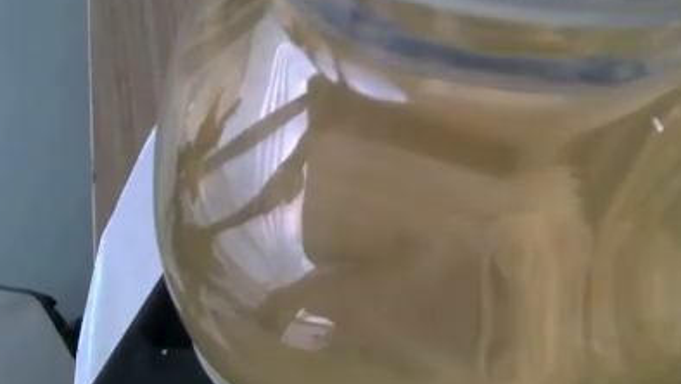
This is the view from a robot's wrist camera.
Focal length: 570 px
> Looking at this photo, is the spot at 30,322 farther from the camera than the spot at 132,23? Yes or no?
Yes.
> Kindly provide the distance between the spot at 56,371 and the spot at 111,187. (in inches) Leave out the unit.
23.4
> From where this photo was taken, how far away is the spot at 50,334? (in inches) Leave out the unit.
29.8
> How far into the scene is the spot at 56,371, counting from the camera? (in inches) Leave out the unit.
28.5
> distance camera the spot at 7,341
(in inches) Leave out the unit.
28.6
